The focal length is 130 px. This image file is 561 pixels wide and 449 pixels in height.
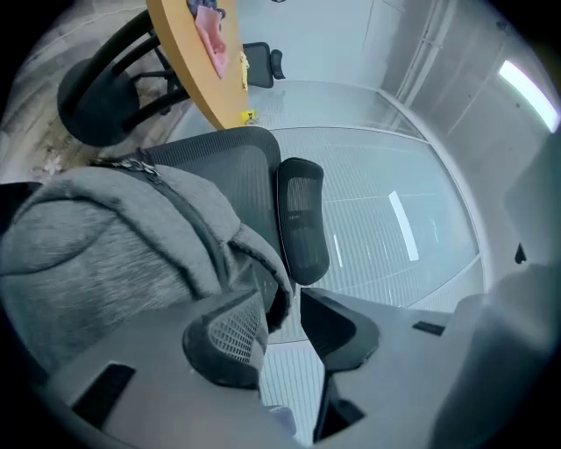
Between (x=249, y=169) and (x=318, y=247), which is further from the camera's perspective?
(x=318, y=247)

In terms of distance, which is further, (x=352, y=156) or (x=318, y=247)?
(x=352, y=156)

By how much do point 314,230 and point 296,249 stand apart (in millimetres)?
86

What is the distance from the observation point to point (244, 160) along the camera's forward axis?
0.907ft

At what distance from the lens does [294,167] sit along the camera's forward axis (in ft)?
1.02

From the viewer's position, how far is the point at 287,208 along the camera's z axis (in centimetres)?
35.1

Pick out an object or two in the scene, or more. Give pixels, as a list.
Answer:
- bag (105, 255)

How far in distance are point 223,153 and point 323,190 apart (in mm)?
467

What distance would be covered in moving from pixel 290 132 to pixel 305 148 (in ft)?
0.54

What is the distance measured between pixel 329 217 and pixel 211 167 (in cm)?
47.2

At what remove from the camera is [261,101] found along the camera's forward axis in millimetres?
872

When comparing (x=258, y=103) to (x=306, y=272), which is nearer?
(x=306, y=272)

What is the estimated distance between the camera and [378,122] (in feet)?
2.59

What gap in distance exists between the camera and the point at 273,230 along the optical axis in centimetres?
34.8

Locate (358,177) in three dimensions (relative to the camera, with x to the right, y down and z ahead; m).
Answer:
(0.405, -0.240, 0.610)

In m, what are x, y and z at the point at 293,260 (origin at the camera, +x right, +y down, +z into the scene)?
(0.035, 0.109, 0.376)

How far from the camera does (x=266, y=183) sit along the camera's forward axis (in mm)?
315

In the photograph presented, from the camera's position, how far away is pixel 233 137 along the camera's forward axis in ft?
0.83
